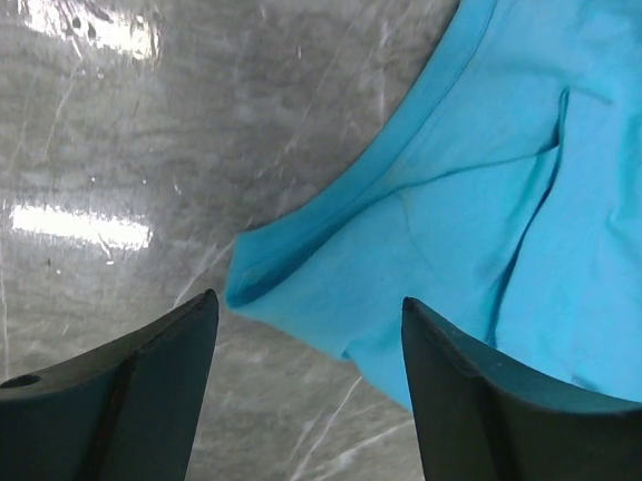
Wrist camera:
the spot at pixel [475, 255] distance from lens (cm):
25.6
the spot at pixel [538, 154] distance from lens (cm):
24.4
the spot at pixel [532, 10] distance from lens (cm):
21.3
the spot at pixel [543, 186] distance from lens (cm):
25.0
